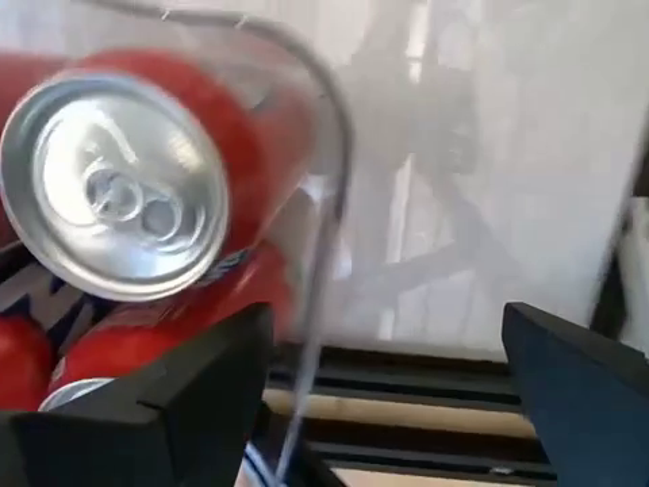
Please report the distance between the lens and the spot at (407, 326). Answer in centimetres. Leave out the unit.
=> 27.0
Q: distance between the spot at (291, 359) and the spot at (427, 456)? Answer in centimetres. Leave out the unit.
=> 11.5
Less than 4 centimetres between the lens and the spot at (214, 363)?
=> no
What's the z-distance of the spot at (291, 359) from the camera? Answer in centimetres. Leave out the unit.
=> 28.3
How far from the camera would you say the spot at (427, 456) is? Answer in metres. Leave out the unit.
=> 0.290
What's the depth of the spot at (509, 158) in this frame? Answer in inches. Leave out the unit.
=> 8.9
